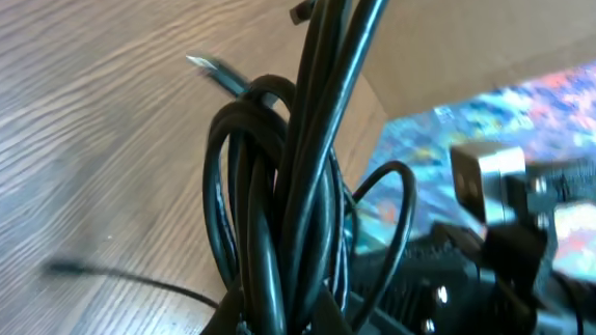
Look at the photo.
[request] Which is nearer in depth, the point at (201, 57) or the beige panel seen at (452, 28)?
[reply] The point at (201, 57).
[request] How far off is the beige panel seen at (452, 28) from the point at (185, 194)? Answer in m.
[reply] About 0.573 m.
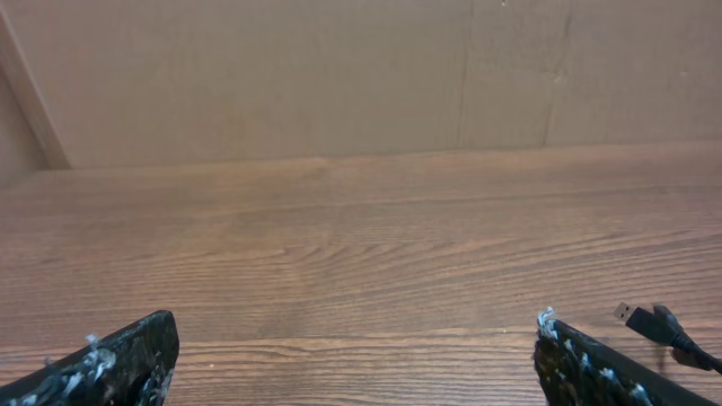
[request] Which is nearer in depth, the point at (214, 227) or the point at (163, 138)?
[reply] The point at (214, 227).
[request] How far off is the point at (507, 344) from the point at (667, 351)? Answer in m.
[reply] About 0.117 m.
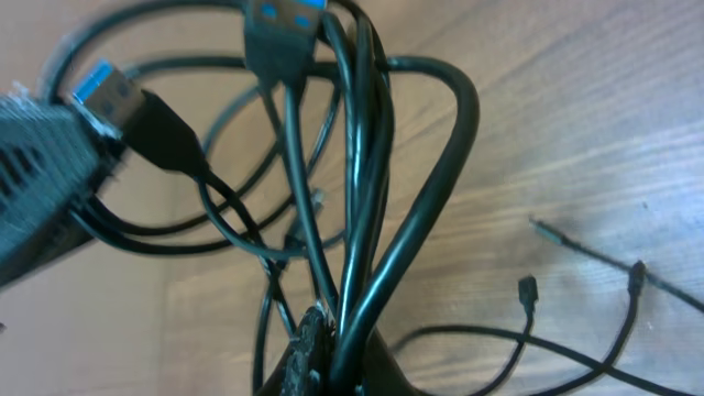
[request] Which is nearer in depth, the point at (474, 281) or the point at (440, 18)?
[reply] The point at (474, 281).
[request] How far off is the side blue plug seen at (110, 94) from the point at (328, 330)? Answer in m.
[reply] About 0.085 m.
